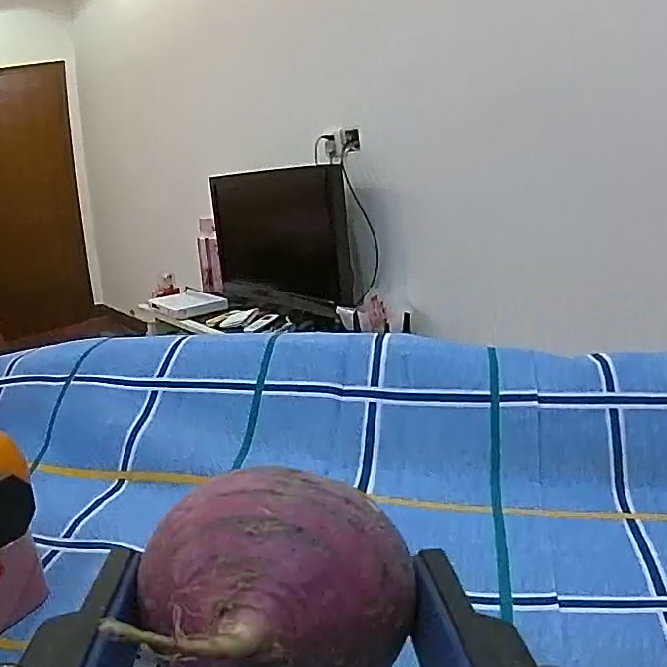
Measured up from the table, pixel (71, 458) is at 0.0 cm.
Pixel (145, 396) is 3.4 cm above the table.
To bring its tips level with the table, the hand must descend 9.3 cm.
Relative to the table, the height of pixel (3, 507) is 10.3 cm.
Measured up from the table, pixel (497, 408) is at 3.5 cm.
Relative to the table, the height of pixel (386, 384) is 4.3 cm.
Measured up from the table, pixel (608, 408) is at 3.9 cm.
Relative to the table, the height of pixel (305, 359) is 5.3 cm.
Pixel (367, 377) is 4.5 cm above the table.
